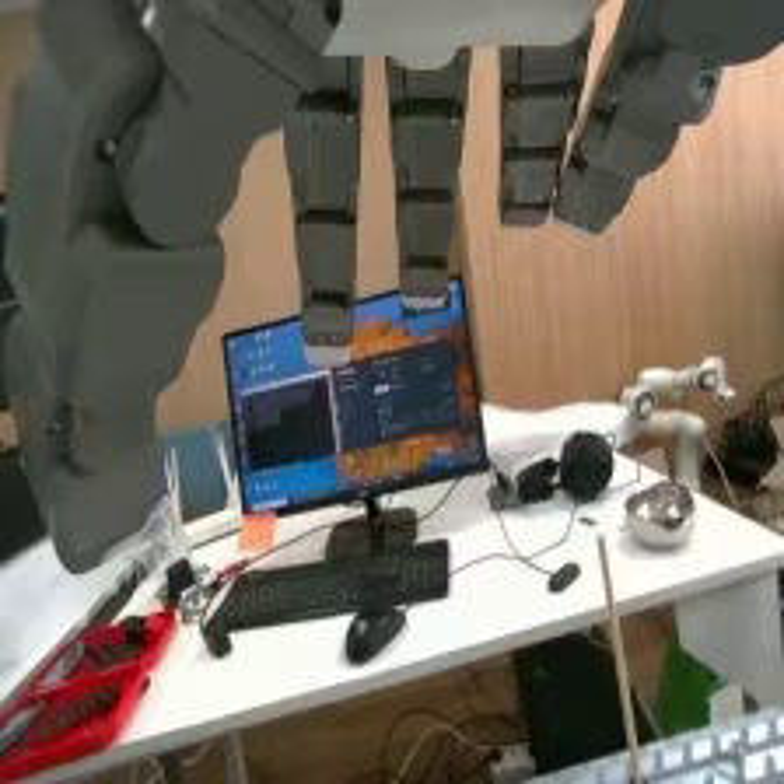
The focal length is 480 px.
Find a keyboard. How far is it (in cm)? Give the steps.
Position in the image: (414, 575)
Edge pixels: (223, 605), (447, 568)
Apparent span = √((447 − 223)² + (605 − 568)²) = 227 px
True span ≈ 42.8 cm
Depth = focal length × true span / apparent span = 480 × 42.8 / 227 = 90.5 cm
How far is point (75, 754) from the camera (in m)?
0.65
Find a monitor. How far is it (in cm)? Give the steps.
Position in the image: (404, 411)
Edge pixels: (234, 424), (476, 387)
Apparent span = √((476 − 234)² + (424 − 387)²) = 245 px
True span ≈ 53.9 cm
Depth = focal length × true span / apparent span = 480 × 53.9 / 245 = 105.6 cm
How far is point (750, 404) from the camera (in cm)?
284.6
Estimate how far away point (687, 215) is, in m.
2.80
